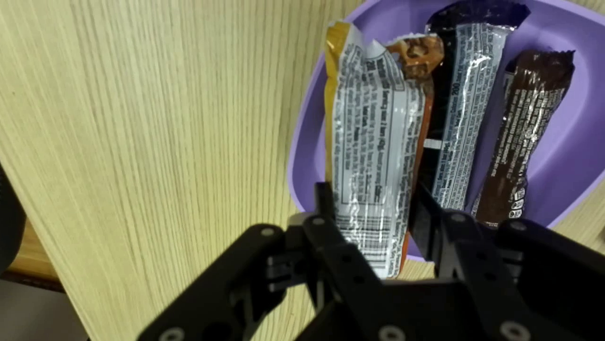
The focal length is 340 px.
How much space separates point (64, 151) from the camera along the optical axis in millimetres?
274

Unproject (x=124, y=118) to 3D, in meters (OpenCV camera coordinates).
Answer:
(-0.132, -0.035, 0.250)

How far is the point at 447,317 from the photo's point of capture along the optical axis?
0.081 meters

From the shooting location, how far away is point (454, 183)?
0.739 feet

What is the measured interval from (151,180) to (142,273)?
0.135 meters

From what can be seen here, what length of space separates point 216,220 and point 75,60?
15.9cm

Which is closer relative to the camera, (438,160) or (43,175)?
(438,160)

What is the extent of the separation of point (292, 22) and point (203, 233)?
0.205 m

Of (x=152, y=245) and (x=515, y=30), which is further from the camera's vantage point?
(x=152, y=245)

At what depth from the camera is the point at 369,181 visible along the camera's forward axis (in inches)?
5.82

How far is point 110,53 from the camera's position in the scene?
22.2 centimetres

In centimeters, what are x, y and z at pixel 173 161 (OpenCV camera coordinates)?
(-10.4, -0.4, 27.0)

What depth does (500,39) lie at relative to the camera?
6.87 inches

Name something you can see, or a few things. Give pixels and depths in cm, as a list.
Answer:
- black-and-silver wrapped bar (468,118): 19.6 cm
- shallow purple plastic dish (569,137): 22.1 cm
- dark brown wrapped bar (515,142): 19.5 cm

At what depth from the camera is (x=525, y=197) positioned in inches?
8.86

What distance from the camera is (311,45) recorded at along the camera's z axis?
0.207 meters

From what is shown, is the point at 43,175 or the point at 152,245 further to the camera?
the point at 152,245
